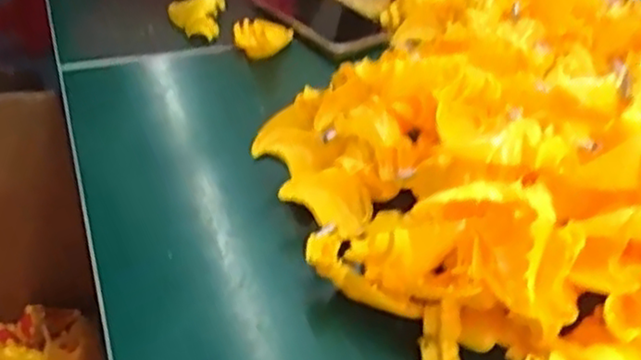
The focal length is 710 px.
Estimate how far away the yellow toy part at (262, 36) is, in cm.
65.6
